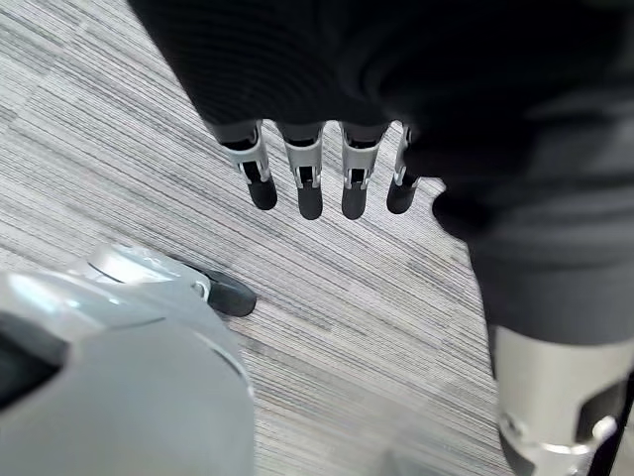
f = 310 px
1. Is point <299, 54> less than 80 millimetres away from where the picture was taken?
yes
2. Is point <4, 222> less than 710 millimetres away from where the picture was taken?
yes
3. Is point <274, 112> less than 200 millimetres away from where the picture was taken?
yes
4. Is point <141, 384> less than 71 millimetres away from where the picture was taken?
no
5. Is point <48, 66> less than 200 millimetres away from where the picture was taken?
no
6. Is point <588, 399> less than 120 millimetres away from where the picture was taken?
yes
